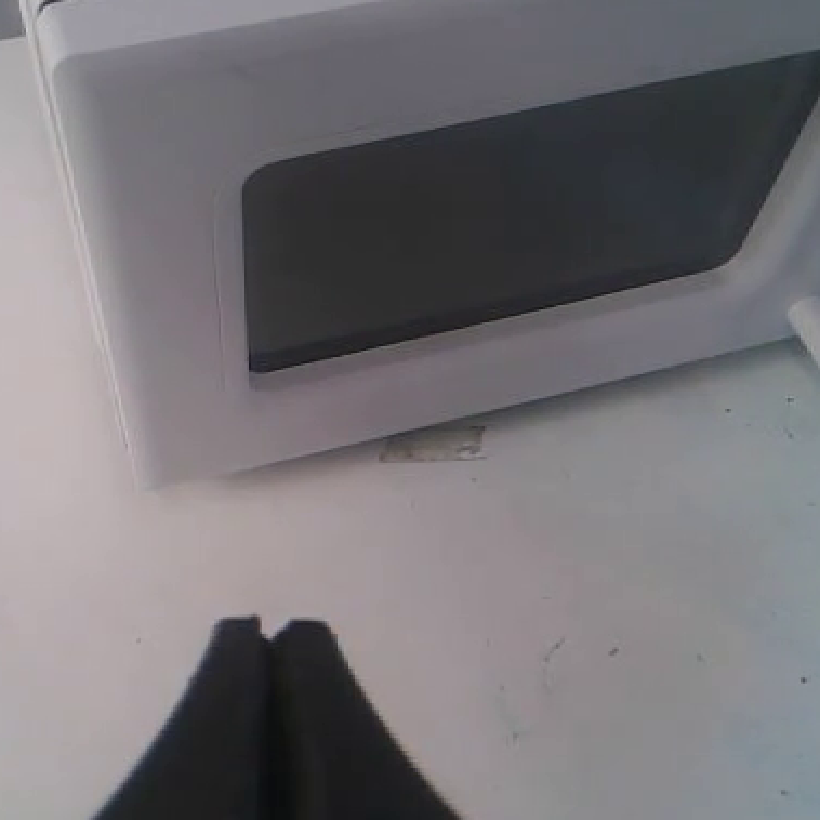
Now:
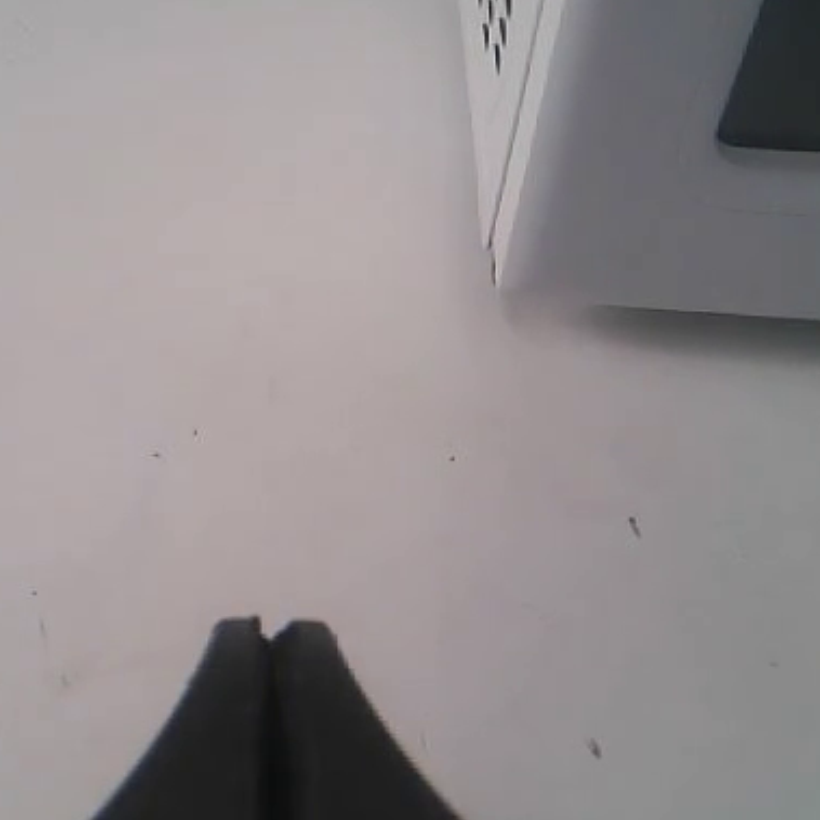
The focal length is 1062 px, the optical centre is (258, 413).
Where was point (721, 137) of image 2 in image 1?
[252, 368]
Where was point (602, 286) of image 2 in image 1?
[211, 471]
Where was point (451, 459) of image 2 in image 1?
[137, 641]
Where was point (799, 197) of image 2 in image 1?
[319, 398]
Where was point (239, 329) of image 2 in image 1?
out of view
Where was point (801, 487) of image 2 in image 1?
[367, 583]
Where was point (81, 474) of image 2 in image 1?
out of view
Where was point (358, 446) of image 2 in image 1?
[70, 652]
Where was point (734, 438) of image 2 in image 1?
[322, 552]
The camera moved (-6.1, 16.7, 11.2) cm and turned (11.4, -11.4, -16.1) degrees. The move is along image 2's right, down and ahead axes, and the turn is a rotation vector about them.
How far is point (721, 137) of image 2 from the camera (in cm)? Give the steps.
Match in image 1: (252, 368)
Lens distortion: small
Corrected for the turn = (252, 368) rotated by (-11.4, 11.4, 16.1) degrees = (448, 610)
Shift in y = 610 - 137 = 473 px
Pixels from centre = 610 - 413 = 197 px
Depth = (focal length * move down - pixels from centre * move ahead) / shift = (1062 * 16.7 - 197 * 11.2) / 473 = (17735.4 - 2206.4) / 473 = 15529 / 473 = 32.8 cm
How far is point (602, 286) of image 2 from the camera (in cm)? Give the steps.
Match in image 1: (211, 471)
Lens distortion: small
Corrected for the turn = (211, 471) rotated by (-11.4, 11.4, 16.1) degrees = (378, 702)
Shift in y = 702 - 286 = 416 px
Pixels from centre = 702 - 413 = 289 px
Depth = (focal length * move down - pixels from centre * move ahead) / shift = (1062 * 16.7 - 289 * 11.2) / 416 = (17735.4 - 3236.8) / 416 = 14498.6 / 416 = 34.9 cm
